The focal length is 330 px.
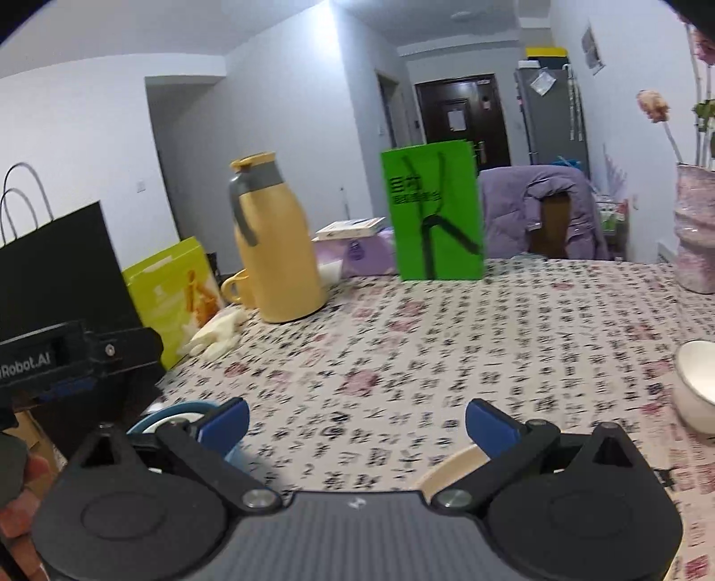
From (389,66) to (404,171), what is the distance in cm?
395.3

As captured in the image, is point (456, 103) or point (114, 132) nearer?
point (114, 132)

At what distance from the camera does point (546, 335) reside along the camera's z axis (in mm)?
418

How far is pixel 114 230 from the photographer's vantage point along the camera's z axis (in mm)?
2022

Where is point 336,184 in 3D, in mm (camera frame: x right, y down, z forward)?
(-205, -1287, 2914)

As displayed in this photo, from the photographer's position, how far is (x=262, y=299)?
624mm

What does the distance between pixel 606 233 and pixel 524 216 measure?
98.9 centimetres

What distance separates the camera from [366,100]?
9.040 feet

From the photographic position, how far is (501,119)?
12.240 ft

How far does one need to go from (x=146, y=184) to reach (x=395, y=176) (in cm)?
263.4

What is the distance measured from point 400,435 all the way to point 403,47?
518.4 centimetres

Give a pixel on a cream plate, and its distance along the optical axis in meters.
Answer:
[452,467], 0.225 meters

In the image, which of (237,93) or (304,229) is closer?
(304,229)

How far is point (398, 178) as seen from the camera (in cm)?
61.4

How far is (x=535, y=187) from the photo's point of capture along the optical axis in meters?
1.06

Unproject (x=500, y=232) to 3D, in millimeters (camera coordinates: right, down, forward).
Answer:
(546, -347, 1163)

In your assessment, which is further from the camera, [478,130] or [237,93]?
[478,130]

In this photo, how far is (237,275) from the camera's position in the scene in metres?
0.77
